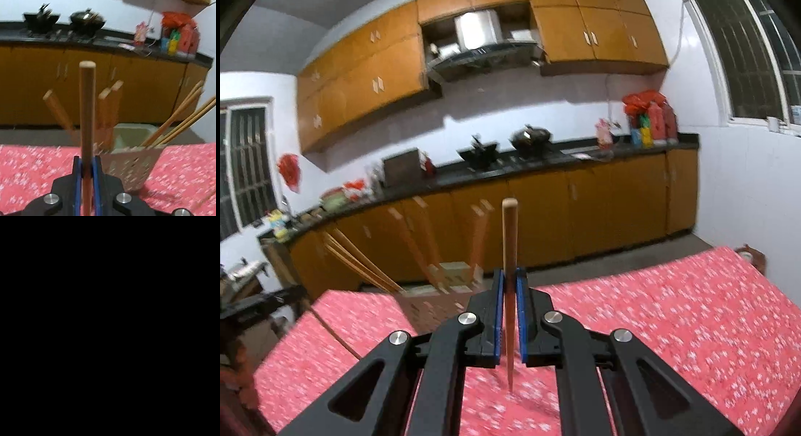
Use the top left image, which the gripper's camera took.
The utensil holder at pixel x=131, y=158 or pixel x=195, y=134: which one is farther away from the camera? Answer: Pixel x=195, y=134
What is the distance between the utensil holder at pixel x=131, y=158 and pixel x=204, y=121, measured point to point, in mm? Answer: Approximately 1961 millimetres
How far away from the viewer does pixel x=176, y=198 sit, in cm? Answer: Approximately 38.3 centimetres
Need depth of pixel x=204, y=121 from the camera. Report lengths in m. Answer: Approximately 1.940 metres
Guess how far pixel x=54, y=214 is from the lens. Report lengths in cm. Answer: Approximately 6.7 centimetres
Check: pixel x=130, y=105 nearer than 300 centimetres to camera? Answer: Yes
